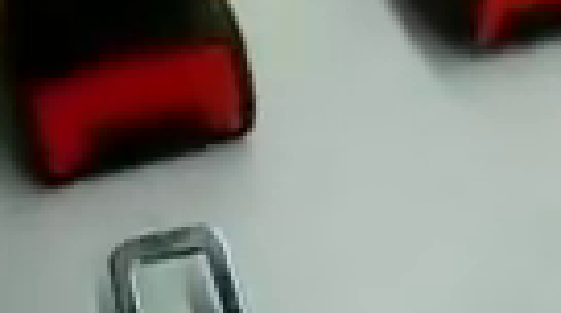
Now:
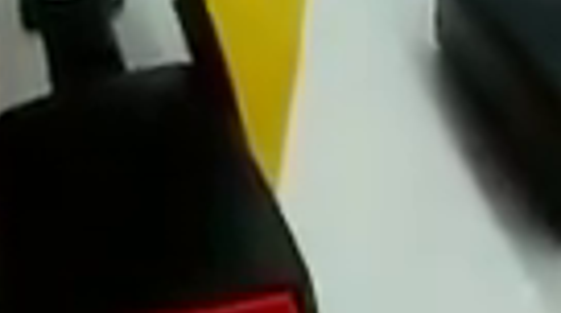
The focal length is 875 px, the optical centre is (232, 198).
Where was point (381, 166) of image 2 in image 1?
[318, 1]
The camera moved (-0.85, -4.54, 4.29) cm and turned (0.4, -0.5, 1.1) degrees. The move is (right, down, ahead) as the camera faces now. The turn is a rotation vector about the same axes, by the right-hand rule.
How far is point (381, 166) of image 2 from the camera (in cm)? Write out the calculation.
Same point in image 1: (318, 1)
Lens distortion: small
Without the rotation = (318, 1) rotated by (-0.4, 0.5, -1.1) degrees = (322, 6)
Disparity in y = 6 - 166 = -160 px
Pixels from centre = 6 - 198 = -192 px
Depth = (focal length * move down - pixels from centre * move ahead) / disparity = (875 * (-4.54) - (-192) * 4.29) / (-160) = (-3972.5 - (-823.68)) / (-160) = -3148.82 / (-160) = 19.7 cm
